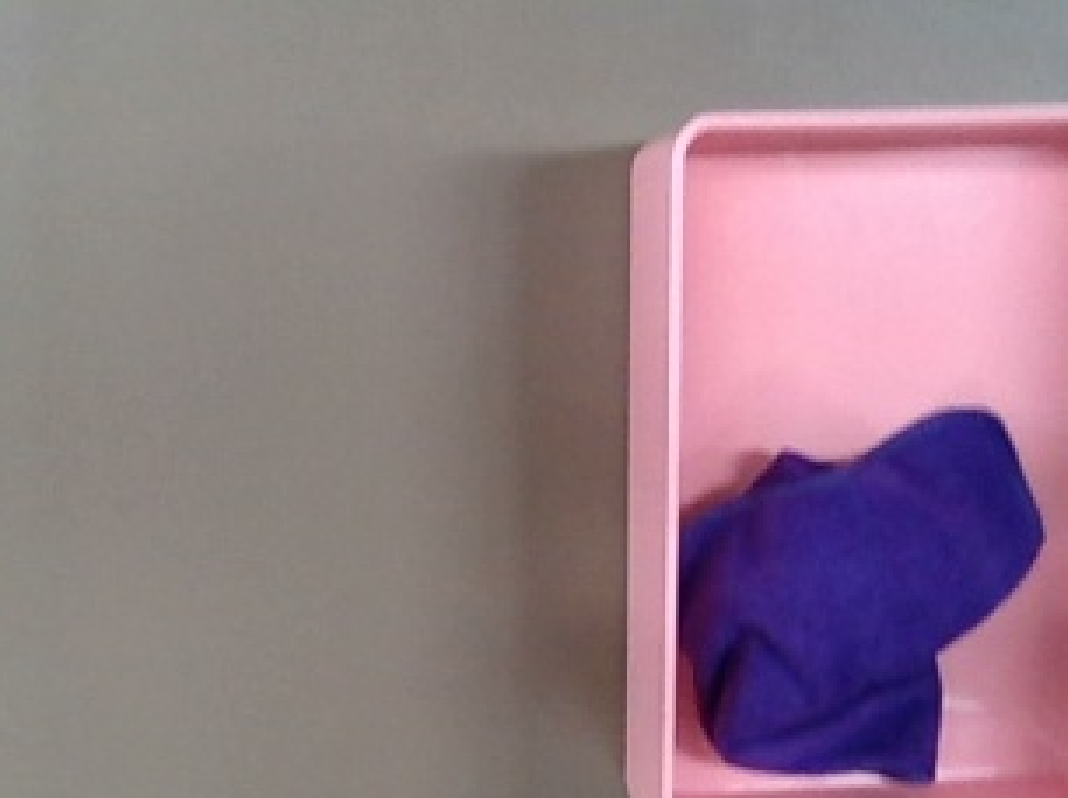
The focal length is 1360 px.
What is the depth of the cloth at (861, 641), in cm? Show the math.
Real size ≈ 14.4 cm
Endpoints: (861, 456), (861, 771)
Apparent size = 771 − 456 = 315 px
Distance from the camera = focal length × real size ÷ apparent size = 1360 × 14.4 ÷ 315 = 62.2 cm
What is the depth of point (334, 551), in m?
0.603
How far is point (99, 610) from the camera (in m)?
0.605
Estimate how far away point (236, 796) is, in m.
0.628
